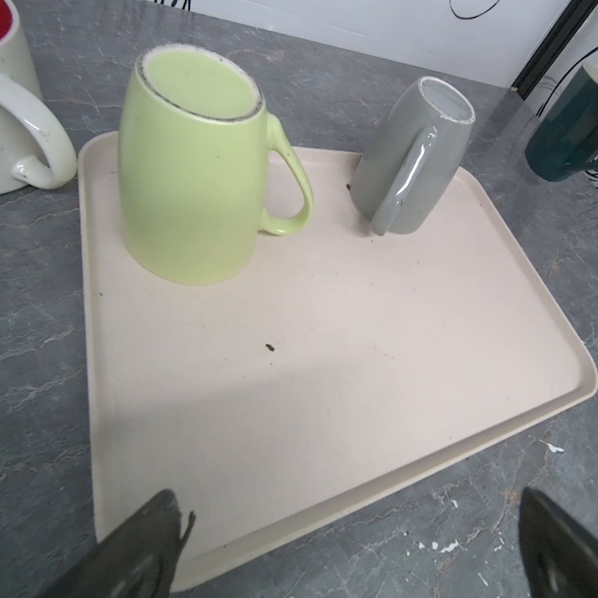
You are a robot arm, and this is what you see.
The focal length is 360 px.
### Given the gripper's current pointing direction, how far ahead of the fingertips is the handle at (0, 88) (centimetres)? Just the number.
13.5

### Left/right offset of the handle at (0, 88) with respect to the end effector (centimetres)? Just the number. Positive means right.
-16.9

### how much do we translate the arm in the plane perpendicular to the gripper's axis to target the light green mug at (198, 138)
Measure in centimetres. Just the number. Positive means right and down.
(-7.1, -7.3)

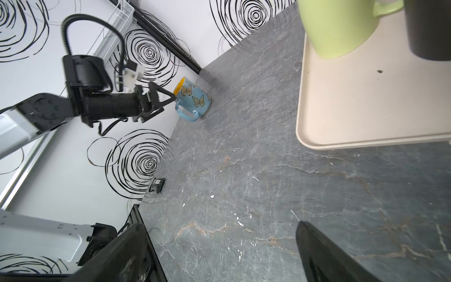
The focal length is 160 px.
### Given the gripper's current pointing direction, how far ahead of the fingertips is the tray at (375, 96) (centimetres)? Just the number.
13.0

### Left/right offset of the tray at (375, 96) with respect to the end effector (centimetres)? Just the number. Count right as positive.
18.4

